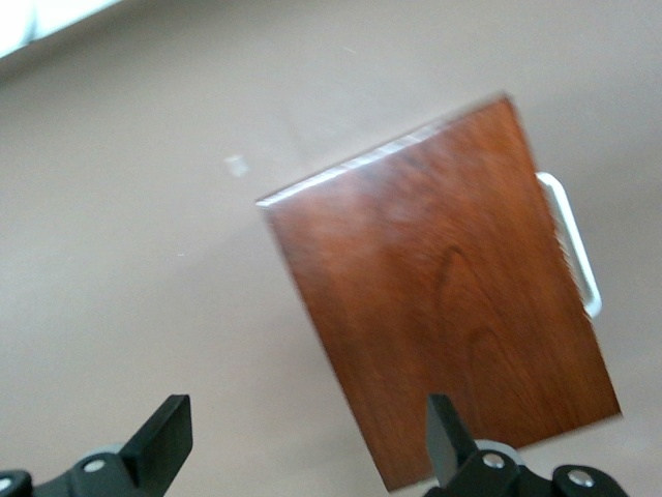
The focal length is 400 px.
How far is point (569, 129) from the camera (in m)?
0.56
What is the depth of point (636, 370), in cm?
59.9
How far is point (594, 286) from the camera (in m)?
0.58
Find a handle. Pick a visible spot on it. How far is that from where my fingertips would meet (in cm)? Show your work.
Where the fingertips would meet: pixel (309, 404), depth ≈ 16.4 cm
Handle: pixel (582, 269), depth ≈ 58.3 cm
Forward = object depth - fingertip depth = 58.3 - 16.4 = 41.9 cm
Right of the fingertips ≈ 37.4 cm
Down from the fingertips ≈ -3.8 cm
Distance = √(forward² + right² + down²) = √(41.9² + 37.4² + (-3.8)²) = 56.3 cm
